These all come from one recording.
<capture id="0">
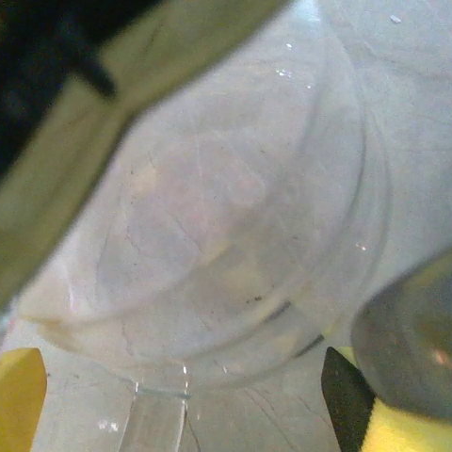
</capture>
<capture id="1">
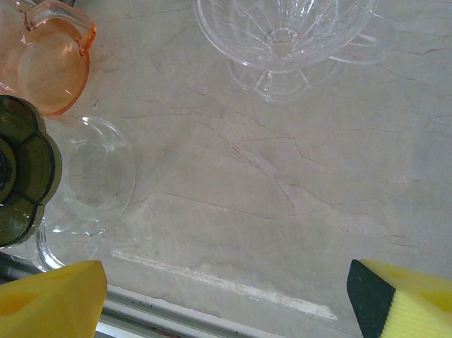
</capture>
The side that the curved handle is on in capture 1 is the right.
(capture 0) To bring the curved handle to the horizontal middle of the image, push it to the right.
